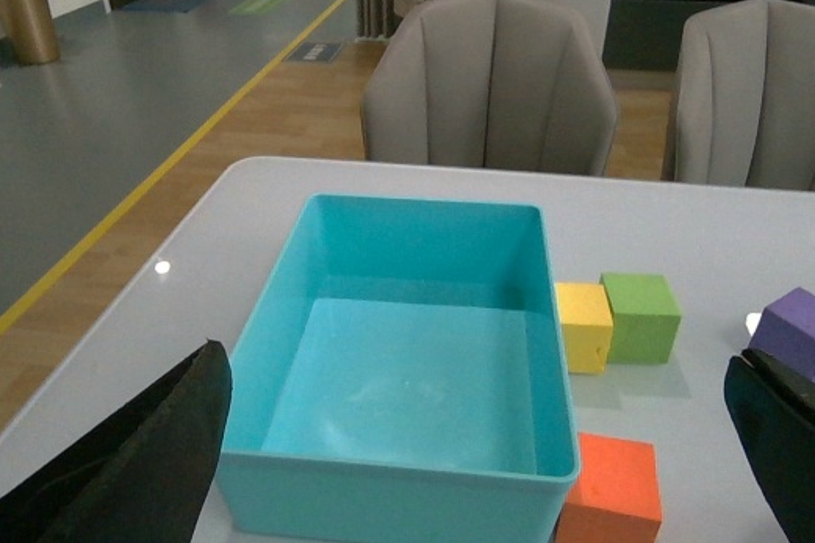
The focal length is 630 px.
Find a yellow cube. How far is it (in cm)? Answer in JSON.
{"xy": [585, 326], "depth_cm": 53.7}
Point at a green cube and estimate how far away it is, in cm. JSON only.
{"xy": [640, 315], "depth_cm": 54.4}
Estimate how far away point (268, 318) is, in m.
0.506
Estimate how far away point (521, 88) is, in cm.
102.8
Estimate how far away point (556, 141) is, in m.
1.038
